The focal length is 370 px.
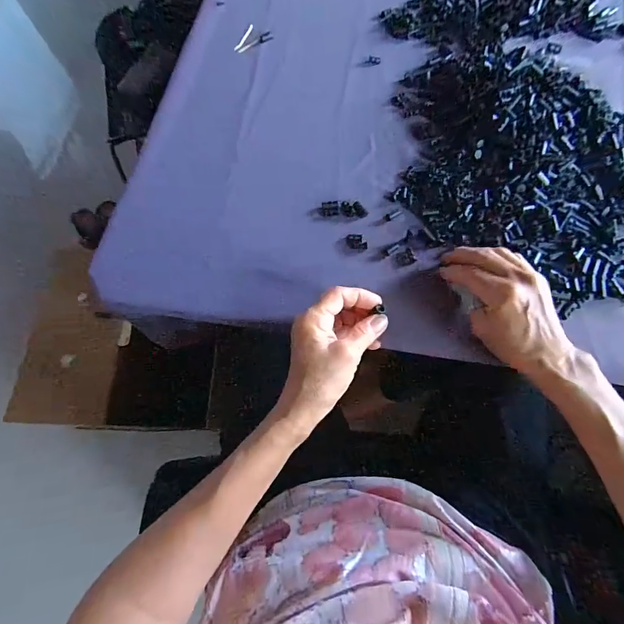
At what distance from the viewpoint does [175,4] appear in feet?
2.642

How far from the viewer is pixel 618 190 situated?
397 millimetres

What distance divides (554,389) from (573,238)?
170mm

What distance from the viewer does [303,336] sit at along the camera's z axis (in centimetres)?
29.3

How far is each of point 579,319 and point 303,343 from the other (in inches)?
10.74

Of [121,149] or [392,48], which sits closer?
[392,48]

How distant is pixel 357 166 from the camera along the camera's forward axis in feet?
1.434

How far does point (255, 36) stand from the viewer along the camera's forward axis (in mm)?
527

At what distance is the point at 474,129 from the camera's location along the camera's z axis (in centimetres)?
42.1

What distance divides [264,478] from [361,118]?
0.429m

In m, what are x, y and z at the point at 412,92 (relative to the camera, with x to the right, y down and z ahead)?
(0.126, -0.277, 0.466)

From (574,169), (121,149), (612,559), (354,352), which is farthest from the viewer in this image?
(121,149)

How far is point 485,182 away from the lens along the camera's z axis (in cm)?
39.6

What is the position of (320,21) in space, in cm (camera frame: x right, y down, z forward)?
(1.3, -42.7, 54.2)

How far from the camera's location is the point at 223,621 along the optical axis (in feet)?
0.944

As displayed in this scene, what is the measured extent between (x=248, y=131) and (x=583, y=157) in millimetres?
392

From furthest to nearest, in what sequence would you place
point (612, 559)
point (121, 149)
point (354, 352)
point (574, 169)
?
1. point (121, 149)
2. point (574, 169)
3. point (612, 559)
4. point (354, 352)

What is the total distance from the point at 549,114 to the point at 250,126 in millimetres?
349

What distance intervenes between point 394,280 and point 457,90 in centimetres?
25.9

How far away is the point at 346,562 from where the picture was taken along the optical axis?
10.93 inches

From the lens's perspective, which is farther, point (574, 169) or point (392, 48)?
point (392, 48)

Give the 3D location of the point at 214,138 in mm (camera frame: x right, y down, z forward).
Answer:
(-122, -216, 460)
